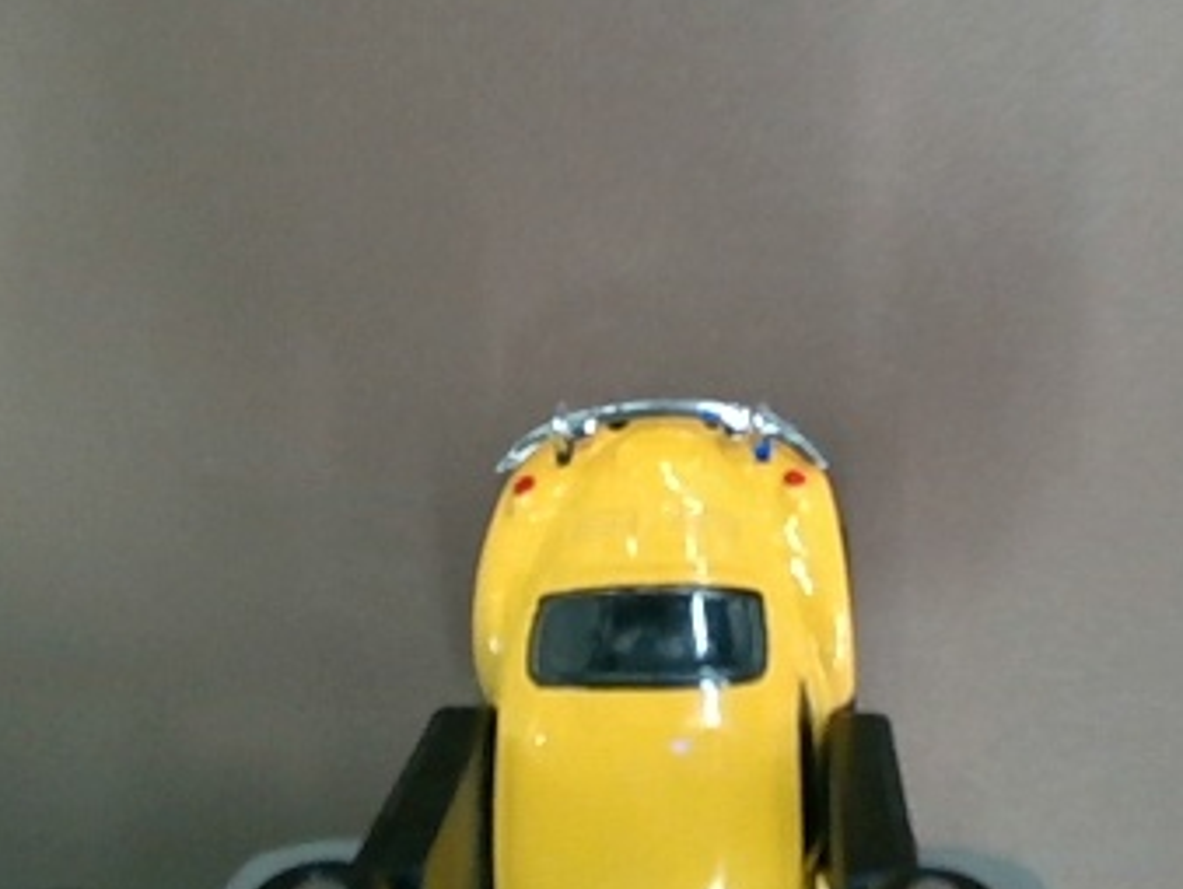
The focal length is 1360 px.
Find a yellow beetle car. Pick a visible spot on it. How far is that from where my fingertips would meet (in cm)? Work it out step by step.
Where the fingertips would meet: at (668, 792), depth: about 16.4 cm
Yellow beetle car: at (666, 663), depth: about 14.4 cm
Ahead = object depth - fingertip depth = 14.4 - 16.4 = -2.0 cm
Right of the fingertips: about 0.1 cm
Down from the fingertips: about -2.1 cm
Total distance = sqrt(ahead^2 + right^2 + down^2) = sqrt((-2.0)^2 + 0.1^2 + (-2.1)^2) = 2.9 cm
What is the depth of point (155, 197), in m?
0.182
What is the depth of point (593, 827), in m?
0.140
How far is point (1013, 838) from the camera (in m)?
0.185
